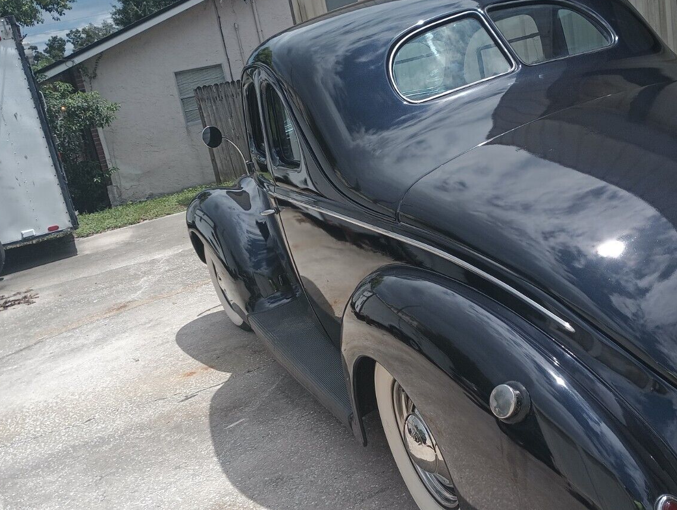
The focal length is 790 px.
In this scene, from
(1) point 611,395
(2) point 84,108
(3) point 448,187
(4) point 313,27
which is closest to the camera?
(1) point 611,395

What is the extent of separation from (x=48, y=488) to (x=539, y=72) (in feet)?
10.1

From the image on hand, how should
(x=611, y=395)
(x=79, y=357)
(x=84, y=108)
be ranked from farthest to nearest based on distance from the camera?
(x=84, y=108) > (x=79, y=357) > (x=611, y=395)

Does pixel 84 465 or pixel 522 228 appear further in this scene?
pixel 84 465

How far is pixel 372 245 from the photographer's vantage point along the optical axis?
9.47 feet

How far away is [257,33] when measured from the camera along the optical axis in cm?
1745

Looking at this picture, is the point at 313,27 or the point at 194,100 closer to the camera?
the point at 313,27

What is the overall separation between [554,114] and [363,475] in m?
1.71

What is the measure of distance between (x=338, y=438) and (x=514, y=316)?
1.84 meters

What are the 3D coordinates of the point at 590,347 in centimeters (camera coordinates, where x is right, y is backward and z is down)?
(66, -202, 24)

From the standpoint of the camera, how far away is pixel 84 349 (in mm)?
6126

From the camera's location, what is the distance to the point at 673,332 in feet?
6.44

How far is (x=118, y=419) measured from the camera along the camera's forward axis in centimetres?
467

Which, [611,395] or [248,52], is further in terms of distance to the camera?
[248,52]

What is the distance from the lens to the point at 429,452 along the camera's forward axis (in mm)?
2611

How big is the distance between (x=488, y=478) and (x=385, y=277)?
0.76 m

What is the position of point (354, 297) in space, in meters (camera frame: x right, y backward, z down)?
(0.06, -2.74, 0.15)

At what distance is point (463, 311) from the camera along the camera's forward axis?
222cm

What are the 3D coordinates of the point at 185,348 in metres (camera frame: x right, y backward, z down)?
(-1.07, -5.61, 0.66)

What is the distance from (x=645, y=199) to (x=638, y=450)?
29.6 inches

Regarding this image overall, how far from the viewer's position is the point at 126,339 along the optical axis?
6.14 m

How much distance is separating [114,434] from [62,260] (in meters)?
6.41

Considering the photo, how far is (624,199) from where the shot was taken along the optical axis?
2.23 metres
